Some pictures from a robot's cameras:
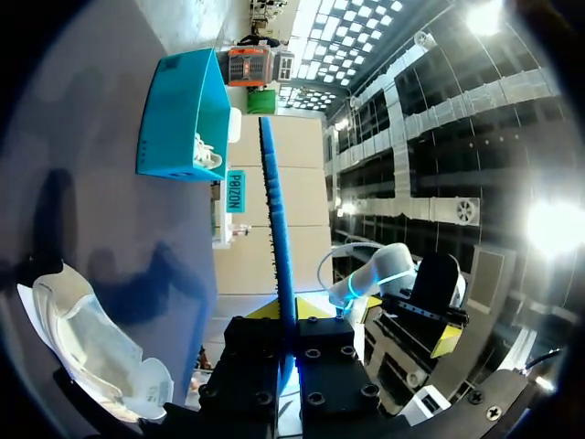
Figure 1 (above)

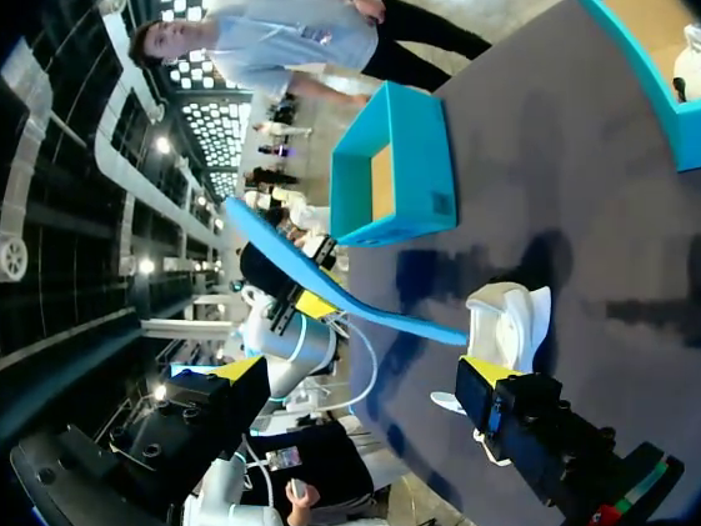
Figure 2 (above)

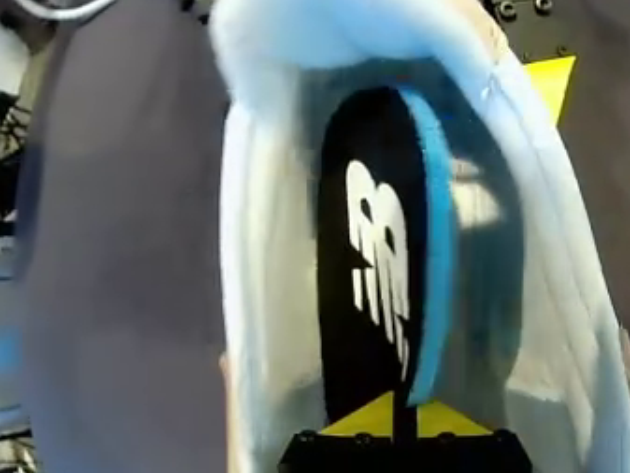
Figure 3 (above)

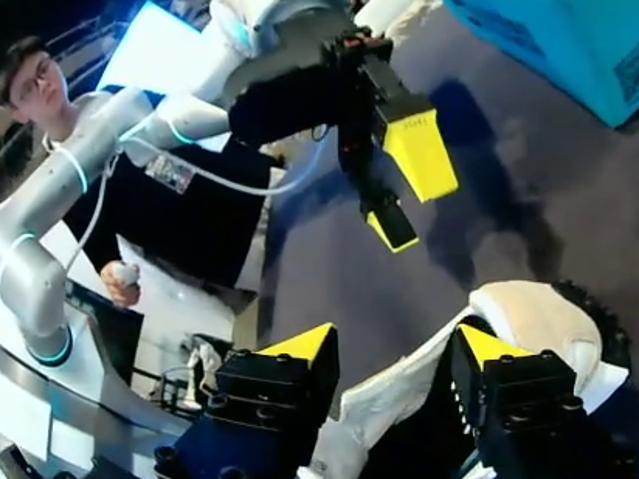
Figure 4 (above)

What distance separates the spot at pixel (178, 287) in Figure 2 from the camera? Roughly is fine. 22 feet, roughly.
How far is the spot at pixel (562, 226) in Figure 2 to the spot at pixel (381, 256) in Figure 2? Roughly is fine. Around 2 feet.
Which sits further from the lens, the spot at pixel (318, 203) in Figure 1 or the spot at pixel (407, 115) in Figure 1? I'd go with the spot at pixel (407, 115) in Figure 1.
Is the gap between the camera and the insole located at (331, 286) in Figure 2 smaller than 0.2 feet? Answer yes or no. No
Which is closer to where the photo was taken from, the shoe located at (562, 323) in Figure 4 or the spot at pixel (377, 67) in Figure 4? the shoe located at (562, 323) in Figure 4
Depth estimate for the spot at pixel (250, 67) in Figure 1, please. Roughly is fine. I'd estimate 8 feet.
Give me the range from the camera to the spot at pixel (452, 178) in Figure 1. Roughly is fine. That's 12 feet.
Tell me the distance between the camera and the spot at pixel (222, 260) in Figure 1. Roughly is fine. 7 feet or so.
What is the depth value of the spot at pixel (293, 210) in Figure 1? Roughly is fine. 8 feet, roughly.
